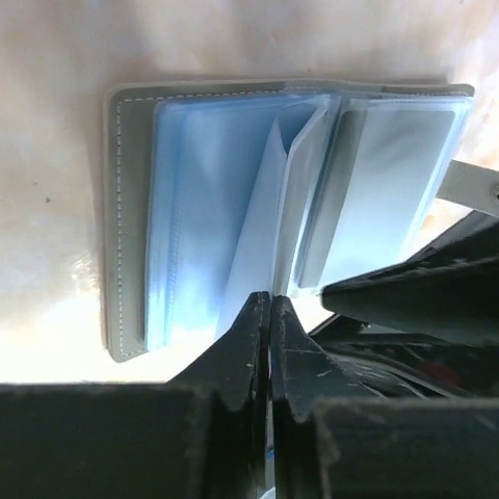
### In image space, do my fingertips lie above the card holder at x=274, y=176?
no

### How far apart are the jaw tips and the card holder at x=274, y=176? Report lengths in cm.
4.4 cm

